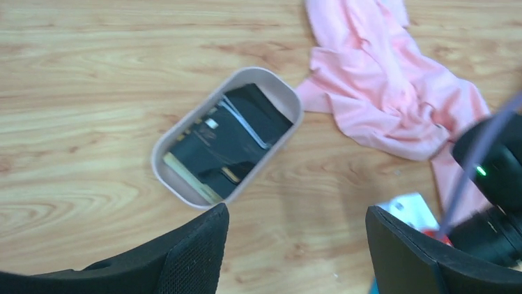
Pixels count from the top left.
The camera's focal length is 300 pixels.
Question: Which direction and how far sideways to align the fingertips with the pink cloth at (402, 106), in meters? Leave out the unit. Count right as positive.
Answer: +0.148

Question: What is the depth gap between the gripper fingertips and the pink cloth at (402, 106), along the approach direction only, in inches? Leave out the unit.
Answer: 10.8

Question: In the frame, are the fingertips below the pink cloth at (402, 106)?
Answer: yes

